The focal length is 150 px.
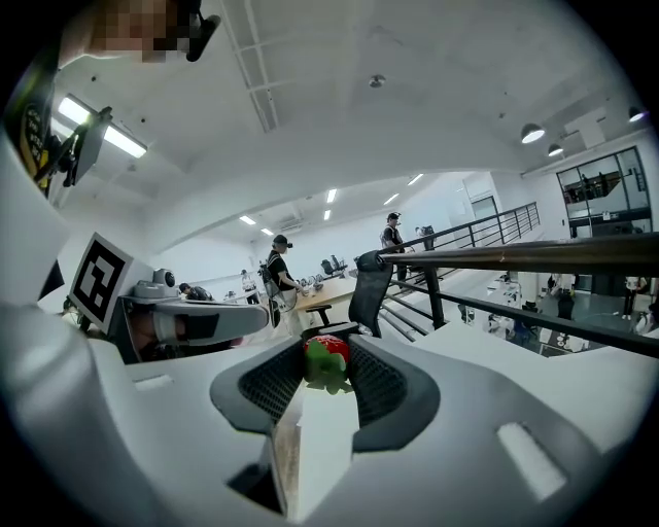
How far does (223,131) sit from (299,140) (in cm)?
116.7

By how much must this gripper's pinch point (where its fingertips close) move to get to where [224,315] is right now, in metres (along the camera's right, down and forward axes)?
(-0.083, -0.005, 0.010)

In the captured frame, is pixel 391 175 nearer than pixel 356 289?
No

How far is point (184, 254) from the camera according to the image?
2.843 metres

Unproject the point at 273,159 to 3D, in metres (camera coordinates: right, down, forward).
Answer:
(-0.824, -1.533, 2.002)

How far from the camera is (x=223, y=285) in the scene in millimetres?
4258

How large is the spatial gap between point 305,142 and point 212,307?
2.663 meters

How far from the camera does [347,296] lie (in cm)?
145.7

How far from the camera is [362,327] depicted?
3.727ft

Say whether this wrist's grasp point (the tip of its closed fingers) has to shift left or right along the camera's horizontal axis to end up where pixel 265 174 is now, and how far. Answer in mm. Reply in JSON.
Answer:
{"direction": "left", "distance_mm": 928}

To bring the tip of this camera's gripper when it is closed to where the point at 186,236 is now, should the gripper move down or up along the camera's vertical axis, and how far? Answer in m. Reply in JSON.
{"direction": "up", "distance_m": 0.457}

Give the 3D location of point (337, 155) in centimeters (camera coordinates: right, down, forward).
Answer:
(13.4, -161.0, 209.6)

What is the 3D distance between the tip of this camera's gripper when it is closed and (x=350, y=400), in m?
0.379

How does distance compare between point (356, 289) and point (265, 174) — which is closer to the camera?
point (356, 289)

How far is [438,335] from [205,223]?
2.870 meters

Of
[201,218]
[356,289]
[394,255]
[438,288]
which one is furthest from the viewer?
[201,218]

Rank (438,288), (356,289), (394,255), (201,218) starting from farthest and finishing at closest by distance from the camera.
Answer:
1. (201,218)
2. (356,289)
3. (394,255)
4. (438,288)

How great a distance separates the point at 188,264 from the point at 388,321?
423.9 centimetres

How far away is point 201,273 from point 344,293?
12.797 ft

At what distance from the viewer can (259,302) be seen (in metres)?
4.680

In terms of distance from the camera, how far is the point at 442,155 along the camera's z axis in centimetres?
223.1

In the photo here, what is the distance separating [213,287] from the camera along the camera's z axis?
374.6 cm

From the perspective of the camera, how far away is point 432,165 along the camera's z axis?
2.257 m

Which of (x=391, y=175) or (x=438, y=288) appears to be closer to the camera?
(x=438, y=288)

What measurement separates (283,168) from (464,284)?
361.0 cm

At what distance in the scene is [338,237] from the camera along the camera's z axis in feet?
17.641

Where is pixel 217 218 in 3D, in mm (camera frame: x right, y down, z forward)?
(-1665, -641, 2000)
